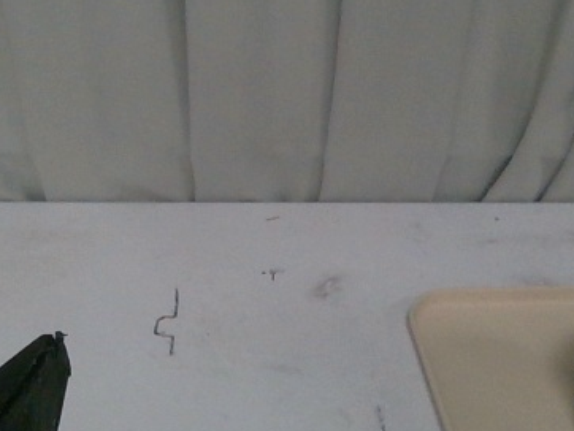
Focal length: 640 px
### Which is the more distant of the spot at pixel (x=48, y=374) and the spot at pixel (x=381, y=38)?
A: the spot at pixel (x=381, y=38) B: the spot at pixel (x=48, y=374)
A

